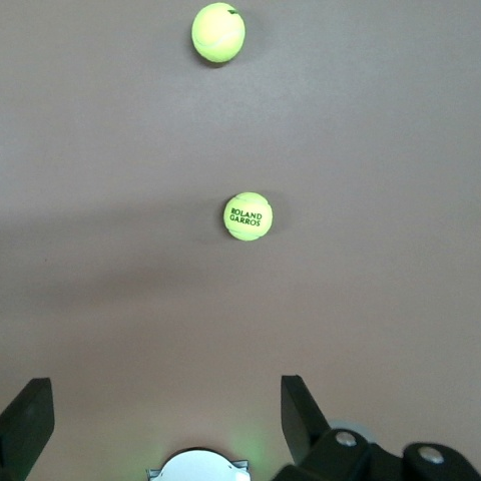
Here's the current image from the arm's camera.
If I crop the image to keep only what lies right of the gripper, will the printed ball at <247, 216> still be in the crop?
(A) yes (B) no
(A) yes
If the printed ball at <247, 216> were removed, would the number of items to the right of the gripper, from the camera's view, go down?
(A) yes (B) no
(A) yes
